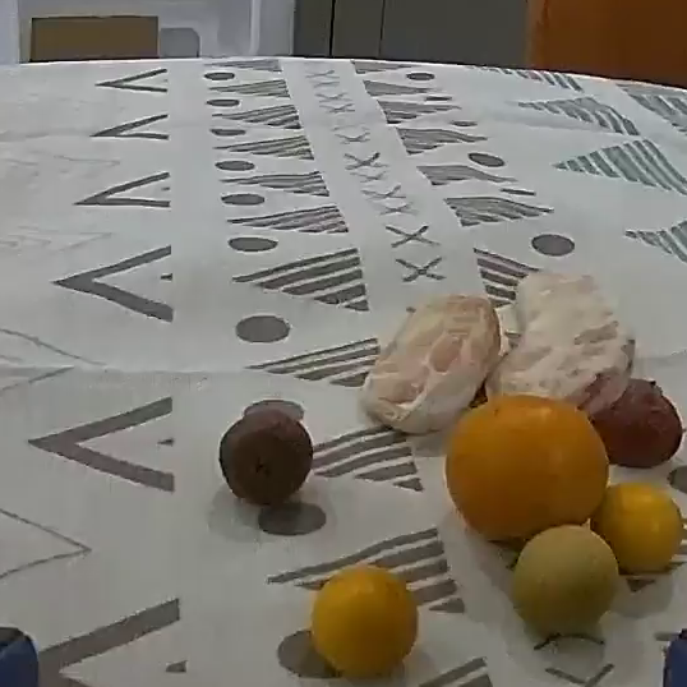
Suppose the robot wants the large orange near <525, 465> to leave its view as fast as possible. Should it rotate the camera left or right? left
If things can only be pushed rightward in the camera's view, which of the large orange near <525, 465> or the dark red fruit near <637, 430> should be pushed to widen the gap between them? the dark red fruit
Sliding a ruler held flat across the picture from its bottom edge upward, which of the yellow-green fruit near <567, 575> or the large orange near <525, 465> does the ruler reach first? the yellow-green fruit
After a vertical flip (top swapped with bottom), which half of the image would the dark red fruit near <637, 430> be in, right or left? right
